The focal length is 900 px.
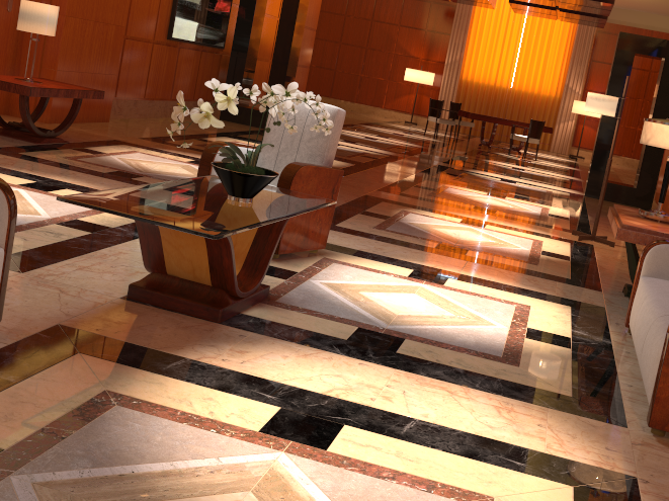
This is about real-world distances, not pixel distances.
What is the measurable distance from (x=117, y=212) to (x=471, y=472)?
1.70m

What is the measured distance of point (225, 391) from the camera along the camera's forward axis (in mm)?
3330

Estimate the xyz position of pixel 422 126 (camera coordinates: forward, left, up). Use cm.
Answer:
(2499, -248, 350)

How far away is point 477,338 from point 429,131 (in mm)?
18897

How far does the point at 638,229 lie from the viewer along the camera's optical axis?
5422 mm

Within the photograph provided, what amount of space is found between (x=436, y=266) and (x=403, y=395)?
8.70 feet

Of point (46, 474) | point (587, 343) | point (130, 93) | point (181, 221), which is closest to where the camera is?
point (46, 474)

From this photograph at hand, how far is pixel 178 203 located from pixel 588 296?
10.7 ft

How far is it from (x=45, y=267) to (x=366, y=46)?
2185cm

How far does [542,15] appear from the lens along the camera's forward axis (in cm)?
2051

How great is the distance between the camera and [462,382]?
389 cm

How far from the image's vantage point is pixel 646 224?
567 centimetres

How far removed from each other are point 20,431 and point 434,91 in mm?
23164

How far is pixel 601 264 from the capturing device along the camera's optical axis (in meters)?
7.52

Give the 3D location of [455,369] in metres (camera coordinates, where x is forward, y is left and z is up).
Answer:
(4.04, -0.54, -0.53)

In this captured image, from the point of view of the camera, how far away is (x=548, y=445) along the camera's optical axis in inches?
132

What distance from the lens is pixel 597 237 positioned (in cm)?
876

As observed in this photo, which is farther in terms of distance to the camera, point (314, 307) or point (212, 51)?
point (212, 51)

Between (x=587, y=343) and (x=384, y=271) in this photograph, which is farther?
(x=384, y=271)

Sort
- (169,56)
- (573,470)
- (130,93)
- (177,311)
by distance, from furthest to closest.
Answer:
(169,56), (130,93), (177,311), (573,470)

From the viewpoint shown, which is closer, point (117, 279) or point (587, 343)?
point (117, 279)

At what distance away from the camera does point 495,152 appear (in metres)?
19.6

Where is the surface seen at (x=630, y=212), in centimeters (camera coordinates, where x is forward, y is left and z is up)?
(623, -208, 27)
